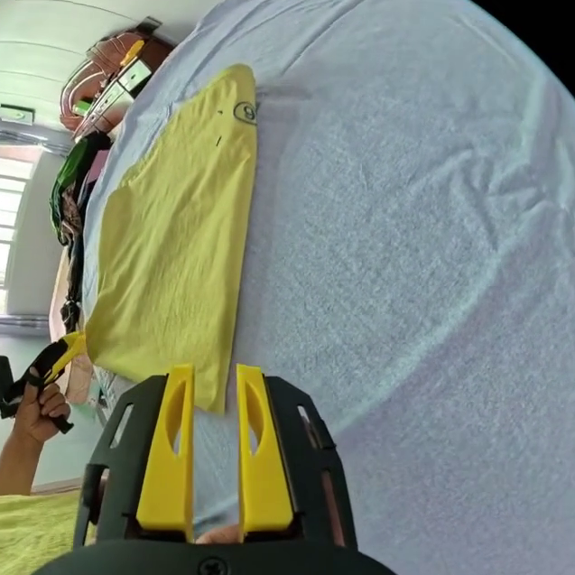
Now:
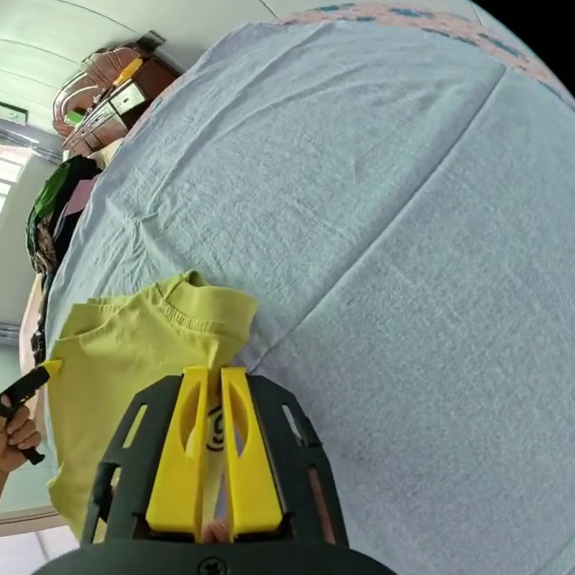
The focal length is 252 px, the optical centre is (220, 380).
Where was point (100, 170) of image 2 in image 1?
[114, 140]
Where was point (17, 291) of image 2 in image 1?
[42, 281]
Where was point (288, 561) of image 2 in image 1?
on the gripper
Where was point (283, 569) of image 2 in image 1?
on the gripper
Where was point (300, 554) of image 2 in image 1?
on the gripper
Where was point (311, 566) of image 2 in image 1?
on the gripper
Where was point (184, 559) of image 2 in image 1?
on the gripper
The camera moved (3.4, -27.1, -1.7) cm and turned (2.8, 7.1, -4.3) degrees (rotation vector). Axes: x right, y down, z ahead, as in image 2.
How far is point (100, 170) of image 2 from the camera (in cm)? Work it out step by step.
Same point in image 1: (114, 140)
Lens distortion: too large to triangulate
Depth: about 114.6 cm
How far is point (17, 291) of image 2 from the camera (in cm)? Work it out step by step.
Same point in image 1: (42, 281)
Lens distortion: too large to triangulate
Depth: about 281.8 cm
